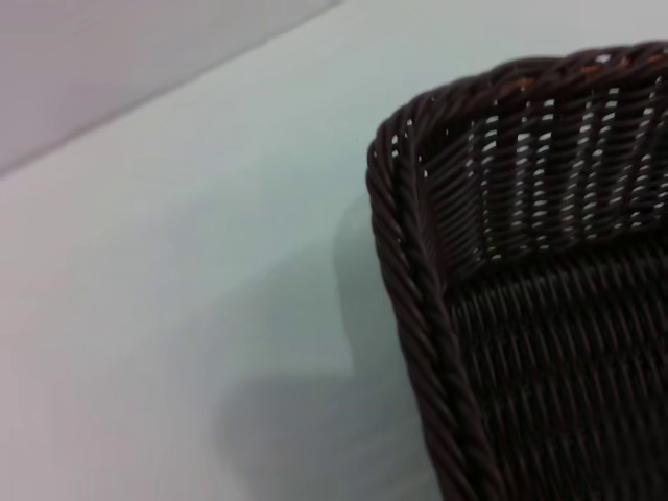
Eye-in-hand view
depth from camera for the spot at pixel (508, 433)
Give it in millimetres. 317 mm, roughly.
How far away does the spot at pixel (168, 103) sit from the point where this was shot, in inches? About 18.4 in.
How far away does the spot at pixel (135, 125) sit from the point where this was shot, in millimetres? 463 mm from the camera.
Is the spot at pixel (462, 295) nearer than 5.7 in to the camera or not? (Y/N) N
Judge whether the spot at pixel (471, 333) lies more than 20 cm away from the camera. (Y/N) Y
